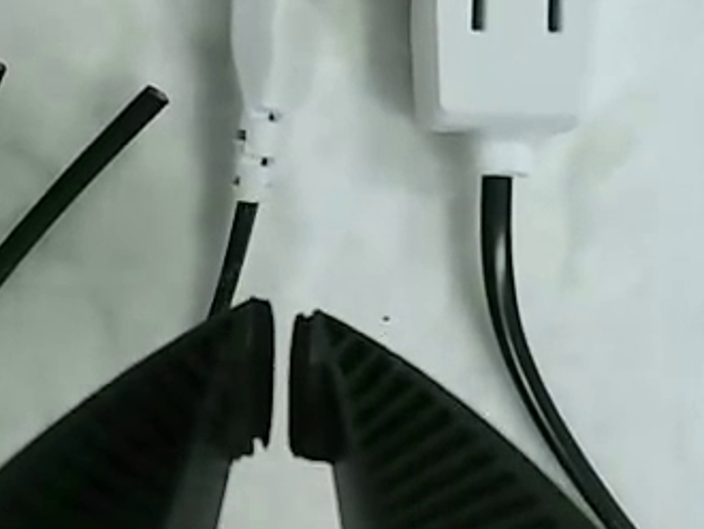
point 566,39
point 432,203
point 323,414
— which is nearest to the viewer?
point 323,414

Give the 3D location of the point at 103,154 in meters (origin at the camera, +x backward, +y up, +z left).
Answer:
(-0.166, 0.019, 0.043)

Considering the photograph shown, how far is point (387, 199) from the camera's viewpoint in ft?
0.567

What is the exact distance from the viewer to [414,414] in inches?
4.43

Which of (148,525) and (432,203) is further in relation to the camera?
(432,203)

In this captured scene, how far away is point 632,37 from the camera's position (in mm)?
170

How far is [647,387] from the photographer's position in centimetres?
17.4

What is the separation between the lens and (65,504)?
9.5cm

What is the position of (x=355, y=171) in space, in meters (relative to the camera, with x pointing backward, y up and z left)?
(-0.172, 0.017, -0.001)

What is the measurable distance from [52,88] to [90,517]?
0.101 m

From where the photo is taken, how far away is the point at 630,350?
0.570ft

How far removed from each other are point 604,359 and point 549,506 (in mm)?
80

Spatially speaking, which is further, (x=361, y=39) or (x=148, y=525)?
(x=361, y=39)

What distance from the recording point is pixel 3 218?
0.572 feet

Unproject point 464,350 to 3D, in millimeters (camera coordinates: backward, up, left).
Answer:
(-175, -15, -20)

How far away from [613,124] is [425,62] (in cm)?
3.8

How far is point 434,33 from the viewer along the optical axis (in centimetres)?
15.2

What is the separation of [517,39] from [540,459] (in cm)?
7.4

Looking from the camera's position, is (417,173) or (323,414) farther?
(417,173)

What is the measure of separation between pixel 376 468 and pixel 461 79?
7.1 centimetres

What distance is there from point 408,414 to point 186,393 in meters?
0.026

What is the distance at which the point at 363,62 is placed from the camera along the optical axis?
0.171m

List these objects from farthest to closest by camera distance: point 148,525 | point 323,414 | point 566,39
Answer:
point 566,39 > point 323,414 > point 148,525
